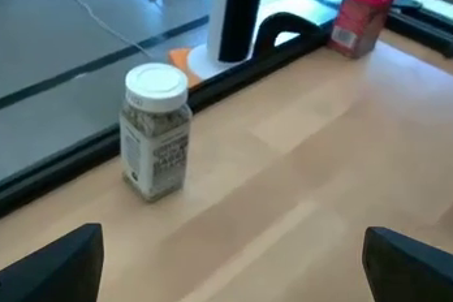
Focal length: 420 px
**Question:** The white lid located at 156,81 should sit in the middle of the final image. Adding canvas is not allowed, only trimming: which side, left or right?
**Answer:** right

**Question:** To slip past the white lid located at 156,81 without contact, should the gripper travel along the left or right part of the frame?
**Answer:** right

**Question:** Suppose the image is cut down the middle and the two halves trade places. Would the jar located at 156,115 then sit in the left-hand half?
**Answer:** no

